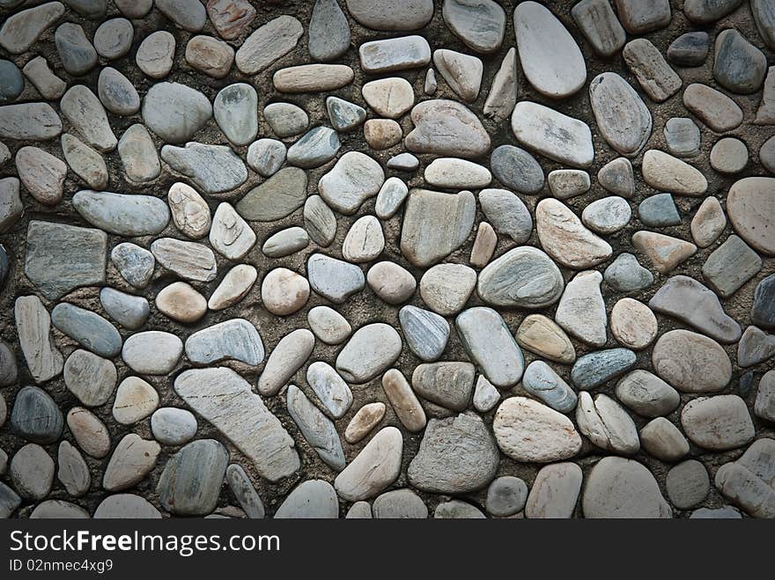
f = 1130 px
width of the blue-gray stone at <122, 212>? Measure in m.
0.04
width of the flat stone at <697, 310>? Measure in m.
0.04
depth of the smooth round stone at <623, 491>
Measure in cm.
115
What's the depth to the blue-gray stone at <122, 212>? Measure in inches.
46
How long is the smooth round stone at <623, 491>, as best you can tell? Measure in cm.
9
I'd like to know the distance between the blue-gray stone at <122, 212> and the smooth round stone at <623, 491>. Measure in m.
0.59
